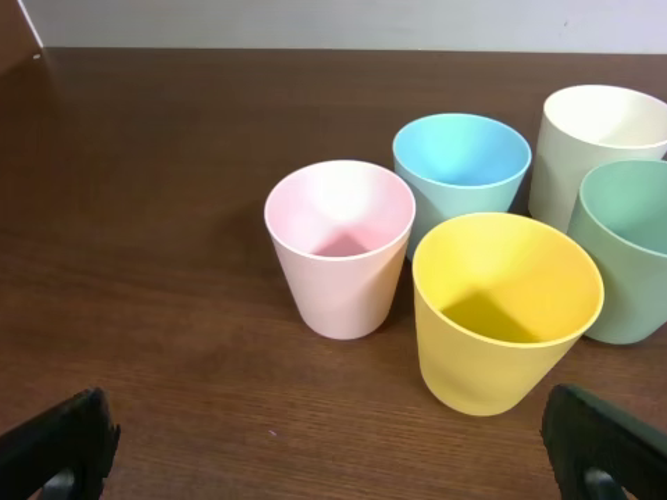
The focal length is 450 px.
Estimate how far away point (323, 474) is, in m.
0.22
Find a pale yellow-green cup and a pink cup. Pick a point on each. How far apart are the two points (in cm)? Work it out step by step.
Pale yellow-green cup: pixel (506, 277), depth ≈ 23.2 cm
Pink cup: pixel (339, 207), depth ≈ 26.8 cm
Offset in the image plane ≈ 9.4 cm
Depth offset = 26.8 − 23.2 = 3.6 cm
Straight-line distance = √(offset in the image plane² + depth offset²) = √(9.4² + 3.6²) = 10.1 cm
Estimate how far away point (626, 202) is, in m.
0.25
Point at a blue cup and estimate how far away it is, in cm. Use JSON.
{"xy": [463, 154], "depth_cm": 29.4}
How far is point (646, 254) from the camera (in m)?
0.20
